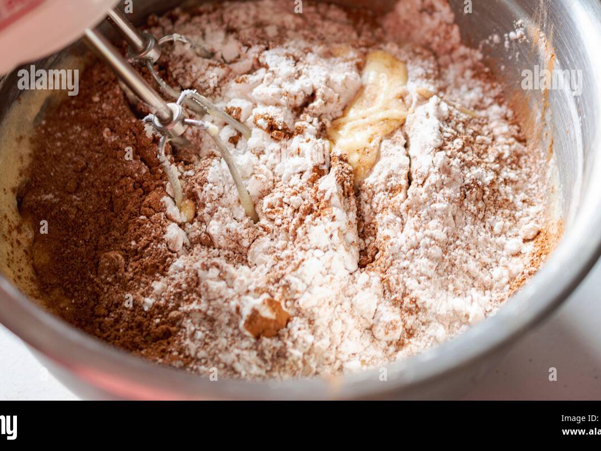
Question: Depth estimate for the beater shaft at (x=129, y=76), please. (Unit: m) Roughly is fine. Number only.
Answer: 0.32

